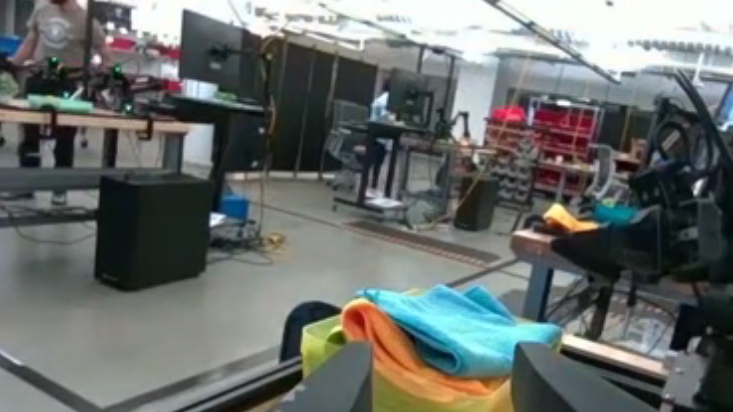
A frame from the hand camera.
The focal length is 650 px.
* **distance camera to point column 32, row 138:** 12 ft
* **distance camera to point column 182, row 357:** 9 ft
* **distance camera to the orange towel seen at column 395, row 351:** 2 ft
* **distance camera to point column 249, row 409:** 2 ft
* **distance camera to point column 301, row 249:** 15 ft
